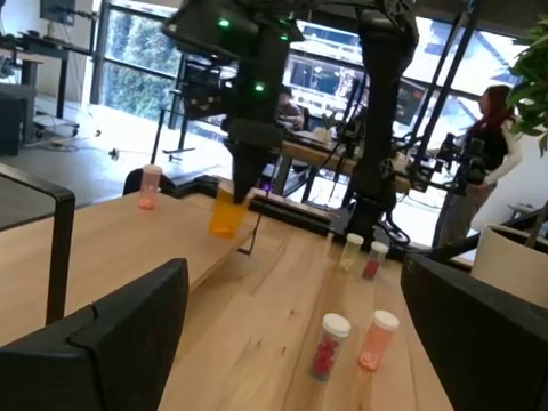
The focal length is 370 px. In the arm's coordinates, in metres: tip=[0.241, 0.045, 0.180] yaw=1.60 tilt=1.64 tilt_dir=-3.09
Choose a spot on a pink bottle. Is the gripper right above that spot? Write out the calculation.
Pink bottle: at (385, 324)
Spot straight below the gripper: below the picture
Offset right in the picture ~ 0.159 m
Offset up in the picture ~ 0.234 m
Picture right, in the arm's axes = (cos(yaw), sin(yaw)) = (cos(1.60), sin(1.60)) = (-0.029, 1.000)
Picture up, in the arm's axes = (-sin(yaw), cos(yaw)) = (-1.000, -0.029)
Move = offset right * picture right + offset up * picture up = 0.159 * (-0.029, 1.000) + 0.234 * (-1.000, -0.029) = (-0.239, 0.152) m
Target = tip + move = (0.241, 0.045) + (-0.239, 0.152) = (0.002, 0.197) m
Distance to move = sqrt((-0.239)**2 + 0.152**2) = 0.283 m
Lined up (within 0.02 m)? 0.283 >= 0.02, so no
